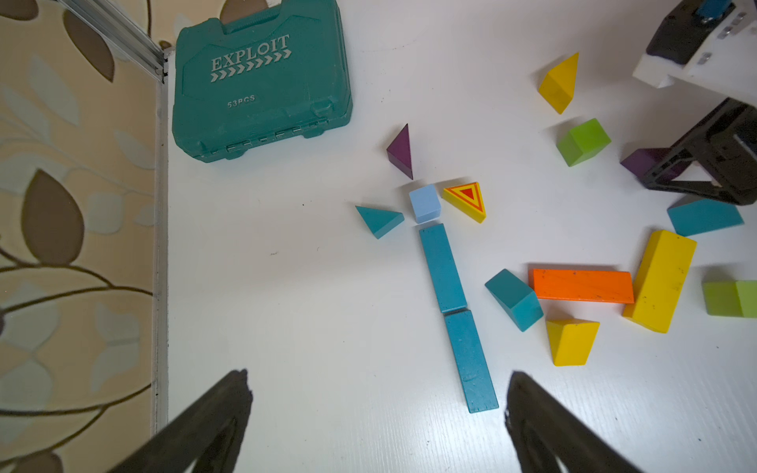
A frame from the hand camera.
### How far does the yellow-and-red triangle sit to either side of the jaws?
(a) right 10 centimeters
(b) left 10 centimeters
a

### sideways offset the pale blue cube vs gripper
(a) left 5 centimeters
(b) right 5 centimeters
b

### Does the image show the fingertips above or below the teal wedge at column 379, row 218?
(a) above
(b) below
b

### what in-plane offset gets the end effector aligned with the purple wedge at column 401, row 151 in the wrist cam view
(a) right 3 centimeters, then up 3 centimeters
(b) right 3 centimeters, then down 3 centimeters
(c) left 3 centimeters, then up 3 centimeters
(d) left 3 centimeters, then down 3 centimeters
a

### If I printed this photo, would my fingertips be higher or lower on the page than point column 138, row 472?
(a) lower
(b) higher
b

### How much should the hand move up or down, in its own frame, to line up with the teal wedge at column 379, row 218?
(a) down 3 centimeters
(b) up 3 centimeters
a

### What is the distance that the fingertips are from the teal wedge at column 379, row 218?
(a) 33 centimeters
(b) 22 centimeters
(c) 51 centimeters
b

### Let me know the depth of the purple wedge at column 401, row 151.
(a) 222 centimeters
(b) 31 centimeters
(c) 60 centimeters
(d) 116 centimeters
b

